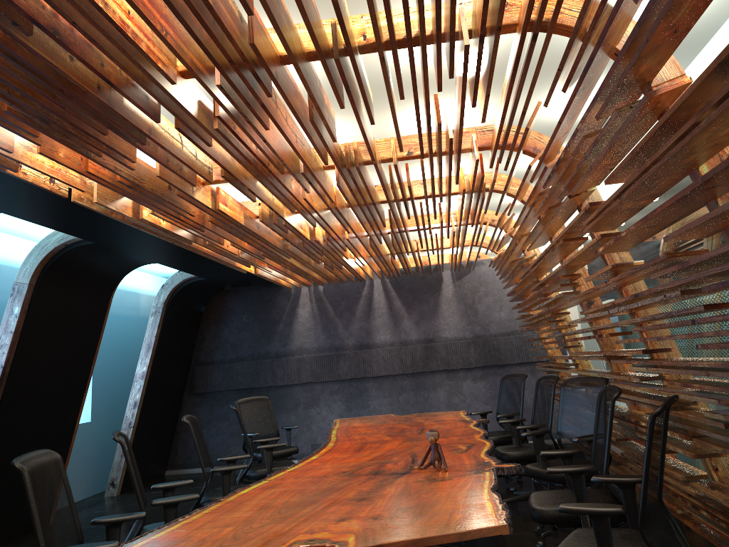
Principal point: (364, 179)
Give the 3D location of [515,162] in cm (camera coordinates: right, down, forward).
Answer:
(116, -13, 480)

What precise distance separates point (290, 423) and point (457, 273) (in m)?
3.85

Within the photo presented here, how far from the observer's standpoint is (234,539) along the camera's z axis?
2.78 m

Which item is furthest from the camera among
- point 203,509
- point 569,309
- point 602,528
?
point 569,309

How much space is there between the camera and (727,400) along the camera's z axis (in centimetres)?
308

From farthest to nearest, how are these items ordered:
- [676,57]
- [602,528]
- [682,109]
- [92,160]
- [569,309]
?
[569,309] > [676,57] > [92,160] > [602,528] > [682,109]

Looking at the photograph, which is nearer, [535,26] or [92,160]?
[535,26]

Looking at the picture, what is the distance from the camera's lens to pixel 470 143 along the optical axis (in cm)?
502

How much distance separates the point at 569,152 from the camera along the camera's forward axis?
4071mm

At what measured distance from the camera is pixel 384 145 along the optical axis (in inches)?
201

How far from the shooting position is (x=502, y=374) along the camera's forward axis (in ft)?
34.3

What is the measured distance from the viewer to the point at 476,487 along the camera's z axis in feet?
11.1

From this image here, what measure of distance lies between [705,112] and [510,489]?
6.12 metres

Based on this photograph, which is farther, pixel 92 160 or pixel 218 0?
pixel 92 160

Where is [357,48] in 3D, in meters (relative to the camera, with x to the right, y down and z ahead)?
(-0.04, -0.67, 3.19)

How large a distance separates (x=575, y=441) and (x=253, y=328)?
7.32 m

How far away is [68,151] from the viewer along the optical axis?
407 centimetres

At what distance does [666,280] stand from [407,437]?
9.93ft

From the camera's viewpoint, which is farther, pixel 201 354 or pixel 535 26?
pixel 201 354

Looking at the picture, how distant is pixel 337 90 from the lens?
130 inches

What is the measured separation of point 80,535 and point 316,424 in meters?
7.51

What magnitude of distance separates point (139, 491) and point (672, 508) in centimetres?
392

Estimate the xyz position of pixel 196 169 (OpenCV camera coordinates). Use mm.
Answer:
(-1179, -70, 4391)
